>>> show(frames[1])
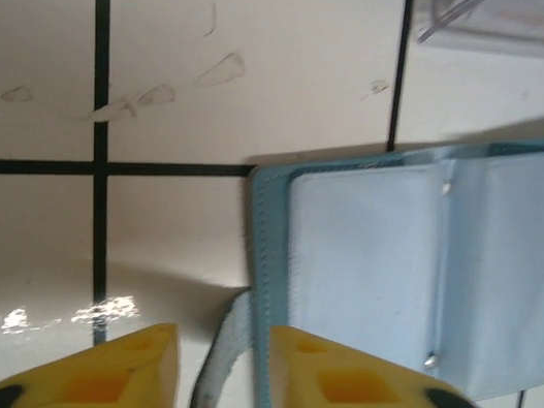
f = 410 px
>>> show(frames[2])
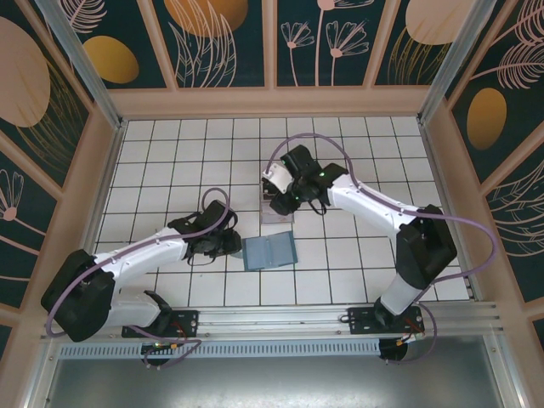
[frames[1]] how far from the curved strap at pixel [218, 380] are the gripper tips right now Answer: 2.0 inches.
